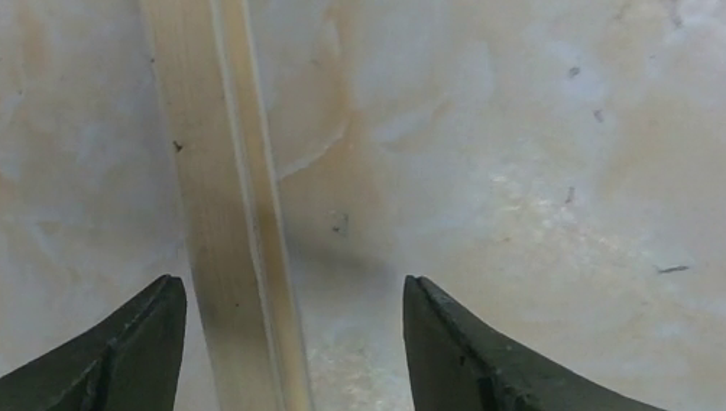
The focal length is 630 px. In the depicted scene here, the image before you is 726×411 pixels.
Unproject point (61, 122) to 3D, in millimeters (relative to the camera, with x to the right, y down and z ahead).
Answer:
(-77, -21, 152)

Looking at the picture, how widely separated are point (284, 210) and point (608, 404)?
0.317 ft

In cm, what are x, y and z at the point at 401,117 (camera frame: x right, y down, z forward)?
(0.9, -2.1, 15.3)

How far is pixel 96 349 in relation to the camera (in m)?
0.090

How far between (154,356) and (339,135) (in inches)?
2.75

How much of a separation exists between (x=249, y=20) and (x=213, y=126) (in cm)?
2.6

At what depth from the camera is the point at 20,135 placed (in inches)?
5.99

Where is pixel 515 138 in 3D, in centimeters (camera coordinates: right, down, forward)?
(3.6, -1.6, 15.5)

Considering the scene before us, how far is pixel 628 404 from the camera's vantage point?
7.9cm

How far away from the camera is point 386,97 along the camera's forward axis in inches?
5.97

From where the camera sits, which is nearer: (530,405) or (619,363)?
(530,405)

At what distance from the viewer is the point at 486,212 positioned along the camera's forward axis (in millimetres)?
159

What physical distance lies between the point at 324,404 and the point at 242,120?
0.081 metres

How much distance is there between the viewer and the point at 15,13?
14.4cm

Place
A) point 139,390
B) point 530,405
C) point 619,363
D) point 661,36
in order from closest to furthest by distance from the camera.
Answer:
point 530,405 < point 139,390 < point 661,36 < point 619,363

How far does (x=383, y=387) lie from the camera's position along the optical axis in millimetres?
172

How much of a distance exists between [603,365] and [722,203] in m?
0.050

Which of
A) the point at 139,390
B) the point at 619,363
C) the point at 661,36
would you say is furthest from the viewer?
the point at 619,363

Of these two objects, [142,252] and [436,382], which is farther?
[142,252]

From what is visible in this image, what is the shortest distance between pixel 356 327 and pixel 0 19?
12.0cm

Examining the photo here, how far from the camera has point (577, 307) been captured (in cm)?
16.6

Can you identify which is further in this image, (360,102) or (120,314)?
(360,102)

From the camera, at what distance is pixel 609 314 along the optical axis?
167 millimetres
